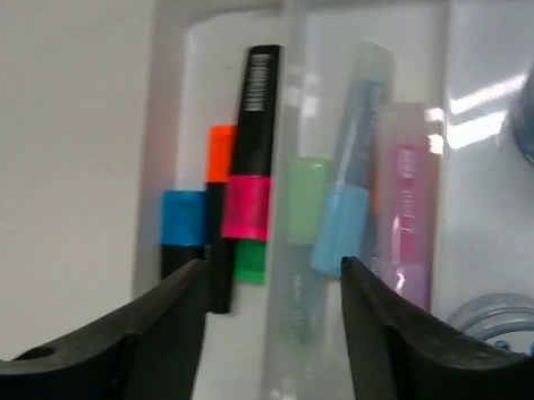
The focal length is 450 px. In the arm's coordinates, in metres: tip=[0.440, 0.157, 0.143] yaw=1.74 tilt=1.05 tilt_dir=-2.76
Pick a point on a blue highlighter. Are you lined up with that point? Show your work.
Blue highlighter: at (339, 240)
Spot straight below the gripper: (333, 269)
Offset right in the image ≈ 0.003 m
Offset up in the image ≈ 0.014 m
Image right, in the arm's axes = (cos(yaw), sin(yaw)) = (cos(1.74), sin(1.74)) = (-0.168, 0.986)
Image up, in the arm's axes = (-sin(yaw), cos(yaw)) = (-0.986, -0.168)
Move = offset right * image right + offset up * image up = 0.003 * (-0.168, 0.986) + 0.014 * (-0.986, -0.168) = (-0.014, 0.001) m
Goal = tip + move = (0.440, 0.157) + (-0.014, 0.001) = (0.426, 0.158) m
Distance to move = sqrt((-0.014)^2 + 0.001^2) = 0.014 m
Lined up (within 0.02 m)? 0.014 < 0.02, so yes
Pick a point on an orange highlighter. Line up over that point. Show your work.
Orange highlighter: at (221, 136)
Spot straight below the gripper: (333, 269)
Offset right in the image ≈ -0.061 m
Offset up in the image ≈ 0.073 m
Image right, in the arm's axes = (cos(yaw), sin(yaw)) = (cos(1.74), sin(1.74)) = (-0.168, 0.986)
Image up, in the arm's axes = (-sin(yaw), cos(yaw)) = (-0.986, -0.168)
Move = offset right * image right + offset up * image up = -0.061 * (-0.168, 0.986) + 0.073 * (-0.986, -0.168) = (-0.062, -0.072) m
Goal = tip + move = (0.440, 0.157) + (-0.062, -0.072) = (0.378, 0.085) m
Distance to move = sqrt((-0.062)^2 + (-0.072)^2) = 0.095 m
Lined up before the move (within 0.02 m)? 0.095 >= 0.02, so no
